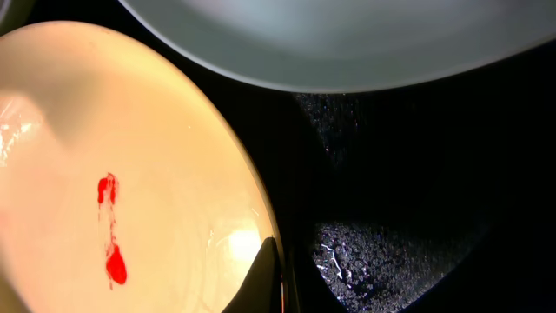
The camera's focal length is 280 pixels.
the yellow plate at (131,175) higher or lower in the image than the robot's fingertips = higher
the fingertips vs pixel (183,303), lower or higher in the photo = higher
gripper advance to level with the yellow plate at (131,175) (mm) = 24
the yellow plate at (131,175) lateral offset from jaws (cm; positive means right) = -5.6
